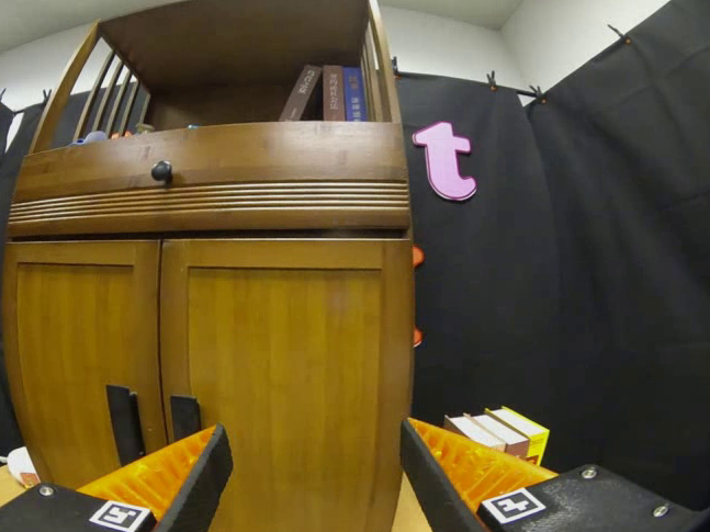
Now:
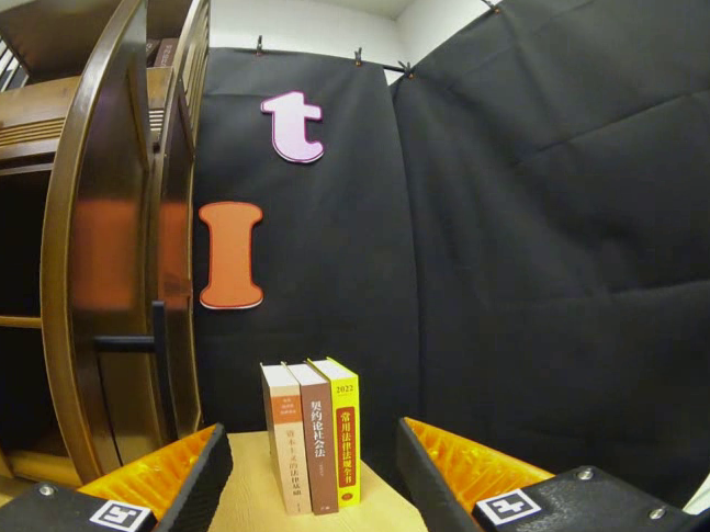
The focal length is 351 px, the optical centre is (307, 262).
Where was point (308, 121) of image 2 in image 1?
[459, 154]
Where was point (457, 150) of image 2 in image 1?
[601, 190]
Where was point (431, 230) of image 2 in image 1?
[577, 271]
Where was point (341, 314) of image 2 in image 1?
[494, 355]
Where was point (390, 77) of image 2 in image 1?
[523, 103]
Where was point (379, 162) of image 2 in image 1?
[528, 199]
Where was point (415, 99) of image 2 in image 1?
[551, 129]
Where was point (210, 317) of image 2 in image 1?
hidden
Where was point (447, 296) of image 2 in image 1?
[588, 337]
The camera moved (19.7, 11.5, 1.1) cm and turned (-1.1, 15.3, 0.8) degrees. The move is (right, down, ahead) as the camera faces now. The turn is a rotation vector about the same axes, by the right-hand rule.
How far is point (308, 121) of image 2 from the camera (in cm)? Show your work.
Match in image 1: (459, 154)
Lens distortion: too large to triangulate
Estimated depth: about 108.8 cm
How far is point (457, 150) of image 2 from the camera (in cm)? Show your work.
Match in image 1: (601, 190)
Lens distortion: too large to triangulate
Estimated depth: about 96.9 cm
